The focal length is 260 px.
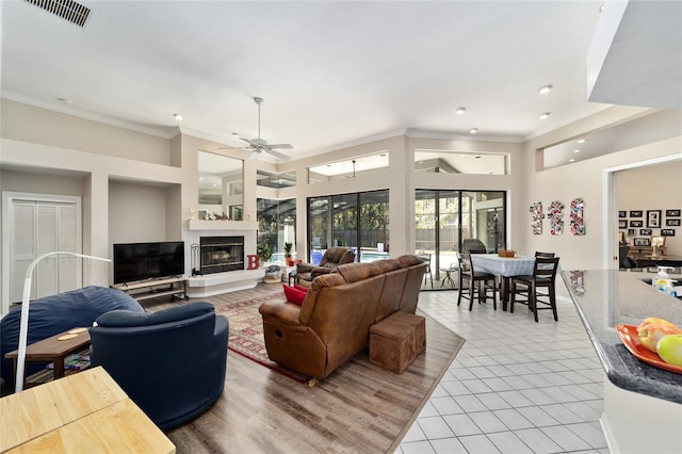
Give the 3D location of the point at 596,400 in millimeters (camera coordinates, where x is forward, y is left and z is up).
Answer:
(2137, -2070, -1405)

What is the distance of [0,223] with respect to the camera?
158 inches

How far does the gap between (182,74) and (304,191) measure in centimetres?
406

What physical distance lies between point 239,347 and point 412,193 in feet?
13.9

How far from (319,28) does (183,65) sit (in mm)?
1852

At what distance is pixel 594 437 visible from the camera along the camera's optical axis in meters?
1.75

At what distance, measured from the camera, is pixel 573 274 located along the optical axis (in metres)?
2.66

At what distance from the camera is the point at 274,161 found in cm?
764

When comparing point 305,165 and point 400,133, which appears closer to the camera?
point 400,133

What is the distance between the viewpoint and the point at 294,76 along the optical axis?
11.5 ft

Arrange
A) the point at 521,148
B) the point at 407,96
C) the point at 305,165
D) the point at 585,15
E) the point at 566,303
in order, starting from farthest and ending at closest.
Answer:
the point at 305,165 → the point at 521,148 → the point at 566,303 → the point at 407,96 → the point at 585,15

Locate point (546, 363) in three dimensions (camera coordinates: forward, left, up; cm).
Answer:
(271, -211, -141)

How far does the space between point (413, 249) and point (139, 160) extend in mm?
5878

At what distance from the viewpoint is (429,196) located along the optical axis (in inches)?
231

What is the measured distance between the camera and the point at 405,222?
17.9ft

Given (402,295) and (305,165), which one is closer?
(402,295)

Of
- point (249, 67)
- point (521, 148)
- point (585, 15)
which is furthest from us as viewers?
point (521, 148)

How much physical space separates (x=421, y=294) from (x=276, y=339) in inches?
151

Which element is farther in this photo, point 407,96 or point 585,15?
point 407,96

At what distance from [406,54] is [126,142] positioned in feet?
17.5

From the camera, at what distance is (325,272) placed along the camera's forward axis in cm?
512

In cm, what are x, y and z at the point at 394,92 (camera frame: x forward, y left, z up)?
(395, -81, 202)

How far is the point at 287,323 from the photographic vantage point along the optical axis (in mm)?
2471
